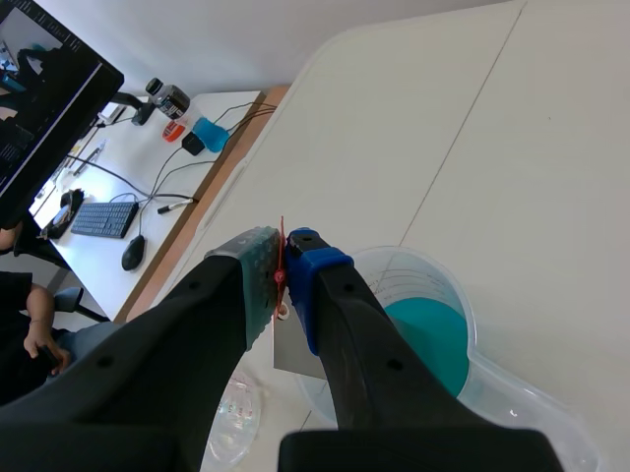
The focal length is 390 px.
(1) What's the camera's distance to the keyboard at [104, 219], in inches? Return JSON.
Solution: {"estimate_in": 47.1}
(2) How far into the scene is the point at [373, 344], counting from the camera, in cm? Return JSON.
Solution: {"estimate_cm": 7.0}
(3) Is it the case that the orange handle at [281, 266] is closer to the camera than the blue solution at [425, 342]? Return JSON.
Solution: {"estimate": true}
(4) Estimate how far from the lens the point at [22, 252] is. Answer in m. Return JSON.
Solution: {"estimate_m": 2.123}
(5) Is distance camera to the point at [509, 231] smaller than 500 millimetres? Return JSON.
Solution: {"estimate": true}
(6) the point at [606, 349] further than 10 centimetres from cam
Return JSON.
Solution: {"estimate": true}
